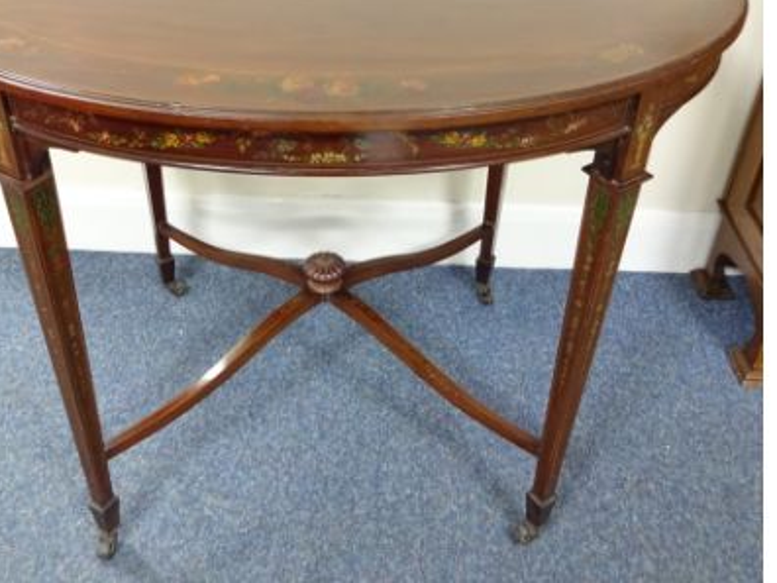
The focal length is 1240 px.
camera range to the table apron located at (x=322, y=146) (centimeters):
127
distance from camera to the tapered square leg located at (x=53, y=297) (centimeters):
152
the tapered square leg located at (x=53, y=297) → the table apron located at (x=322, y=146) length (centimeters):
45
